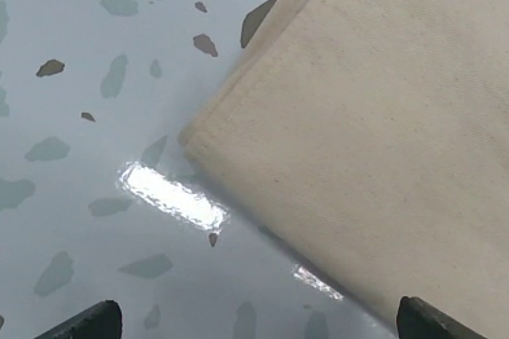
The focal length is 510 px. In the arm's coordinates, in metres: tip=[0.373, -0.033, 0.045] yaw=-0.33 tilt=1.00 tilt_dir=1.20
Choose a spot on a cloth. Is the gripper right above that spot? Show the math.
Cloth: pixel (456, 117)
Where the gripper would land: (258, 310)
Offset right in the picture ≈ 0.066 m
Offset up in the picture ≈ 0.066 m
Picture right, in the arm's axes = (cos(yaw), sin(yaw)) = (cos(-0.33), sin(-0.33)) = (0.946, -0.324)
Picture up, in the arm's axes = (-sin(yaw), cos(yaw)) = (0.324, 0.946)
Move = offset right · picture right + offset up · picture up = 0.066 · (0.946, -0.324) + 0.066 · (0.324, 0.946) = (0.084, 0.041) m
Goal = tip + move = (0.373, -0.033) + (0.084, 0.041) = (0.457, 0.008) m
Length of the move = √(0.084² + 0.041²) = 0.093 m
Lined up (within 0.02 m)? 0.093 ≥ 0.02, so no
